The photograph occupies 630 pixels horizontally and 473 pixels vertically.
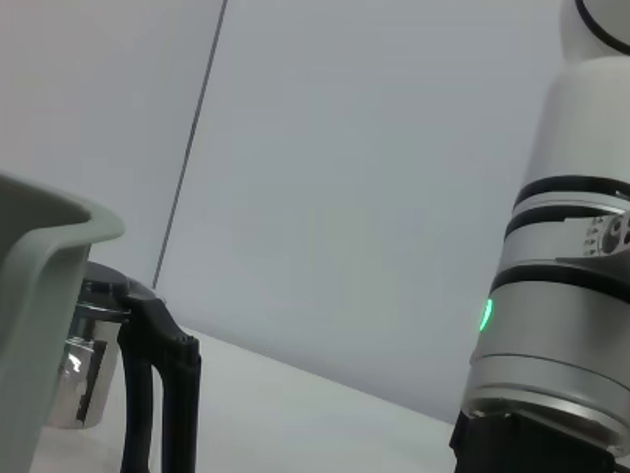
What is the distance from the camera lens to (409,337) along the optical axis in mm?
873

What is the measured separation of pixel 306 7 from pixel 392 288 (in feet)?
0.863

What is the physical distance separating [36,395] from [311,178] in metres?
0.639

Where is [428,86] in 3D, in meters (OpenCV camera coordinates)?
(0.098, -0.130, 0.845)

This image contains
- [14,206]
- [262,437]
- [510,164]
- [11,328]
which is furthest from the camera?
[510,164]

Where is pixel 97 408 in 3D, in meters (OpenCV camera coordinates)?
(-0.120, 0.095, 0.518)

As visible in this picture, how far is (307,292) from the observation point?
2.916ft

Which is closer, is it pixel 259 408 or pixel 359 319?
pixel 259 408

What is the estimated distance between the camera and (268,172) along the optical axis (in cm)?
88.4

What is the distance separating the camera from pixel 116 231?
0.253 m

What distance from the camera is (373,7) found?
848 mm

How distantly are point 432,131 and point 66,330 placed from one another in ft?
2.053

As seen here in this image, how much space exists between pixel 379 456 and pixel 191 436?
261 millimetres

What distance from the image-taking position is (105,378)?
509 millimetres

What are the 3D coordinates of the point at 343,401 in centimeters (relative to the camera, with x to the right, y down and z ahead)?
(2.5, 14.2, 81.0)

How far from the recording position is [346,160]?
0.868 meters

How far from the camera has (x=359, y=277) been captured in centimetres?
87.7

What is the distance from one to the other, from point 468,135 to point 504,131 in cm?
3.0

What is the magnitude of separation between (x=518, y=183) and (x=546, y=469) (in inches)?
21.13

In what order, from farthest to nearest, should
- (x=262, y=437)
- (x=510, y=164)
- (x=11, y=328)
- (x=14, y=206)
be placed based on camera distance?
(x=510, y=164), (x=262, y=437), (x=14, y=206), (x=11, y=328)

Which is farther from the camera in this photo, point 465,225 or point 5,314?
point 465,225

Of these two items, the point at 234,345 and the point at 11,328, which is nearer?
the point at 11,328

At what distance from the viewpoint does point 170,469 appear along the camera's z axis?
477mm
